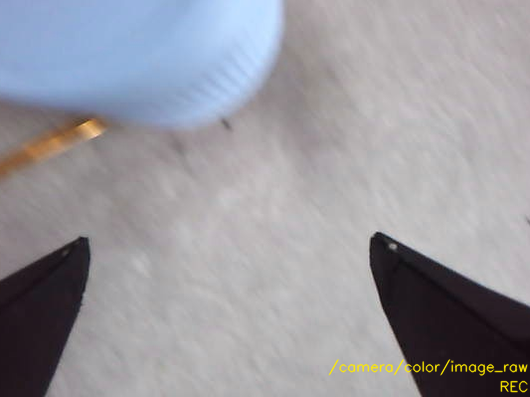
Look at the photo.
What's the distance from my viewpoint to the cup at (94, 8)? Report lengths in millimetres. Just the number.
81
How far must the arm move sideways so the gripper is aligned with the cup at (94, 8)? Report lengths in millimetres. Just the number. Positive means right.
-24
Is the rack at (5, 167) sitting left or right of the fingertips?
left
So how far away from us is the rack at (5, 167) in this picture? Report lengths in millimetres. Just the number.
201
